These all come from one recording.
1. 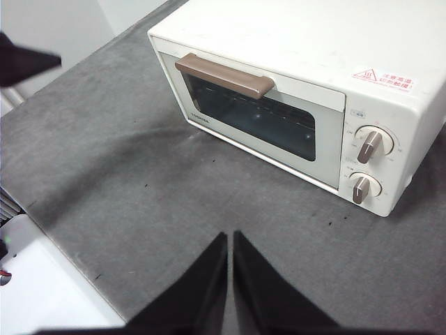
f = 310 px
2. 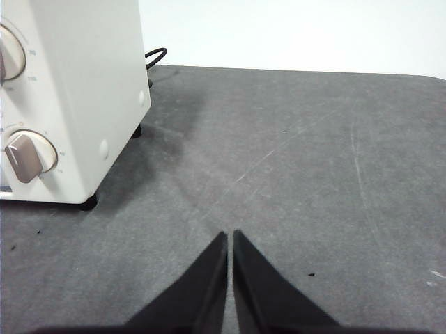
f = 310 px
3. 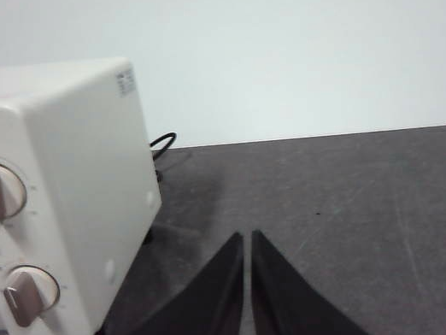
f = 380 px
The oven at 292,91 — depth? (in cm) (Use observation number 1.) 32.9 cm
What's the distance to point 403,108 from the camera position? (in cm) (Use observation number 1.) 25.9 cm
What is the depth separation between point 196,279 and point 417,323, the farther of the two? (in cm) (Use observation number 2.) 13.1 cm
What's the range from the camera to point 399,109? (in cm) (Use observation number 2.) 52.4 cm
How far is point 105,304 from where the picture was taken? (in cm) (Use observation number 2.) 22.1 cm
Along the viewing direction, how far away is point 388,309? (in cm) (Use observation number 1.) 34.8 cm
